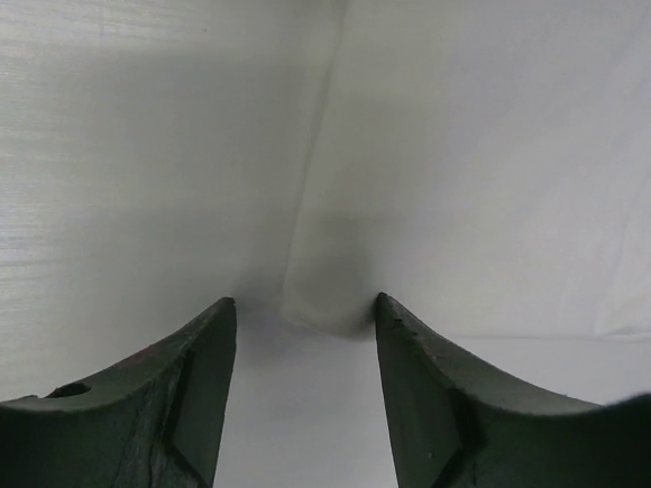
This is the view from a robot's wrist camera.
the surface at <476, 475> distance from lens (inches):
2.5
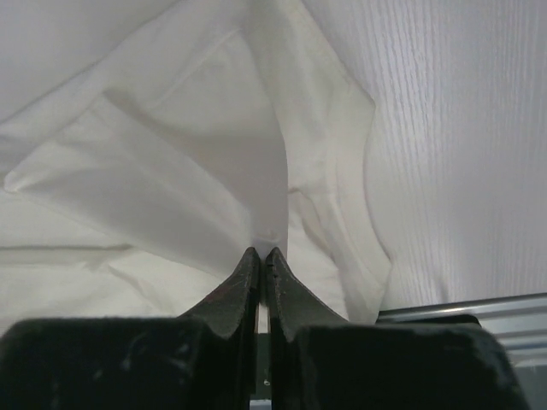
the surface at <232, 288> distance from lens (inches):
3.7
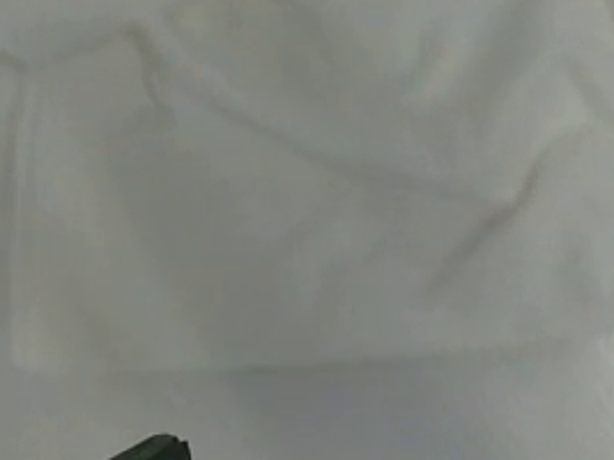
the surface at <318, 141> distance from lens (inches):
10.5
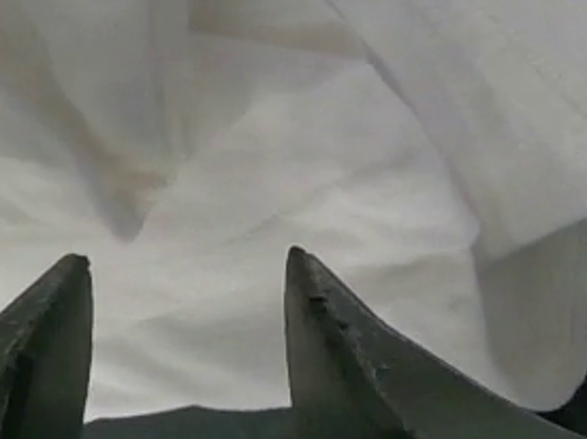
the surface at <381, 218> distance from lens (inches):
6.7
